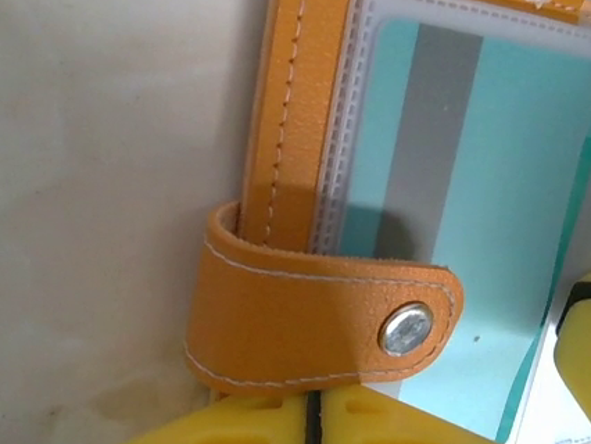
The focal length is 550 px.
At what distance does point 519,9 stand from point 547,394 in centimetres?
8.9

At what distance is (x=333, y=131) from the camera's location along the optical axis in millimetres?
80

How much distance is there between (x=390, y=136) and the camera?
0.083 meters

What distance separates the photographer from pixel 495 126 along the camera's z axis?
0.300 ft

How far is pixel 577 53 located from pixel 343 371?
6.9 cm

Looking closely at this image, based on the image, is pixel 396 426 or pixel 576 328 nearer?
pixel 396 426

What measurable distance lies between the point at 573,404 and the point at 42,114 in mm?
136

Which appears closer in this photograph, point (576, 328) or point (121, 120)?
point (121, 120)

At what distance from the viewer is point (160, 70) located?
73 mm

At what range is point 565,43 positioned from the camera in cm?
9.3

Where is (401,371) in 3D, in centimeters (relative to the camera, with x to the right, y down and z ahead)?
(1.7, 2.4, 8.7)

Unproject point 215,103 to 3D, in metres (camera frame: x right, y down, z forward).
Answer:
(-0.011, -0.017, 0.078)

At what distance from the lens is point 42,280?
75mm

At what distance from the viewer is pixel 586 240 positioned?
112 mm

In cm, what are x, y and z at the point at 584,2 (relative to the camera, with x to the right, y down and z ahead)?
(5.4, -4.1, 9.8)

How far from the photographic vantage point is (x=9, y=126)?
0.067 metres

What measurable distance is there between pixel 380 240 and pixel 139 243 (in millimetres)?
38

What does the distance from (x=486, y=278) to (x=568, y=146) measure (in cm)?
2.9

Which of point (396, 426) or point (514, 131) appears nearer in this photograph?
point (396, 426)

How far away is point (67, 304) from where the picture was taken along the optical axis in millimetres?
78

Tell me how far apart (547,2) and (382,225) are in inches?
1.91
